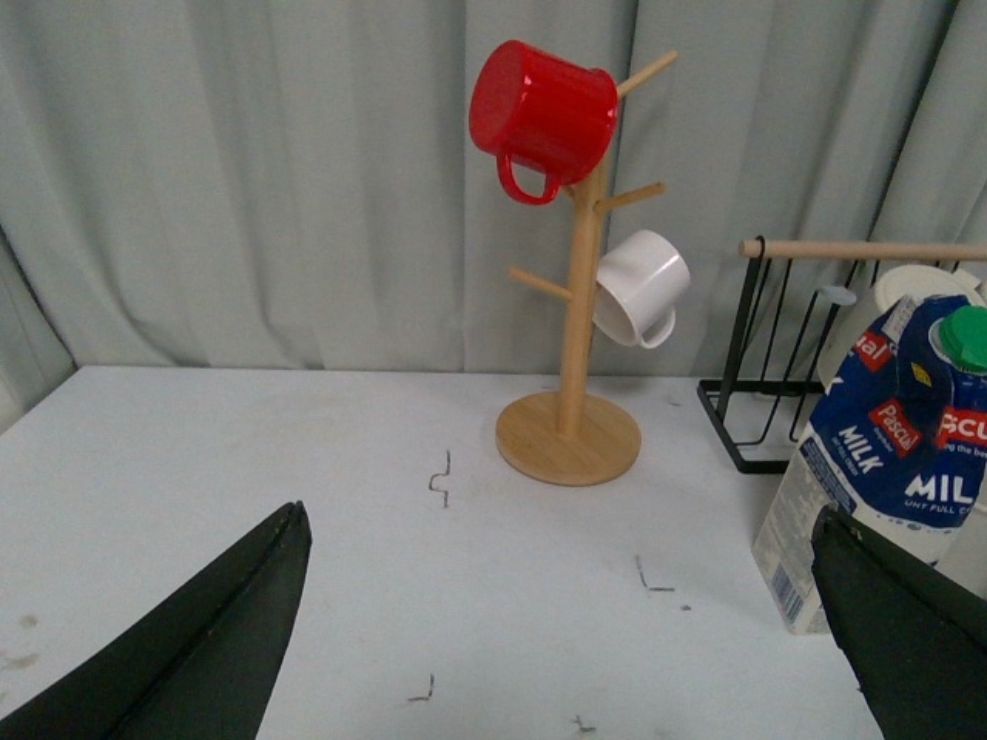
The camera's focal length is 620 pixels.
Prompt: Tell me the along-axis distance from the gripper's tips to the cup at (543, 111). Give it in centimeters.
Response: I'd say 30.3 centimeters.

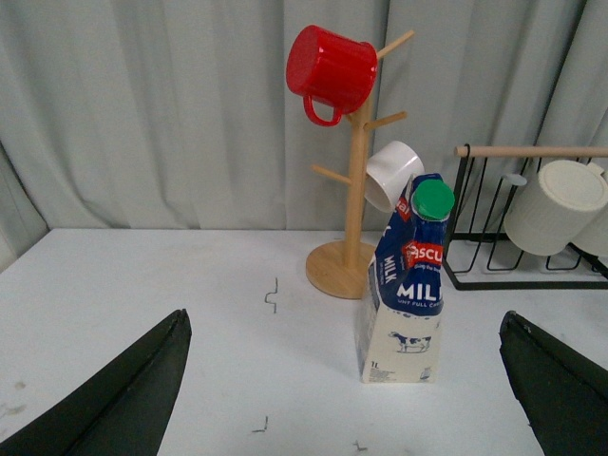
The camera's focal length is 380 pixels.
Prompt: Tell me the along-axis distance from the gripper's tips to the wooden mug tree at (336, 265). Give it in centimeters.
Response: I'd say 35.8 centimeters.

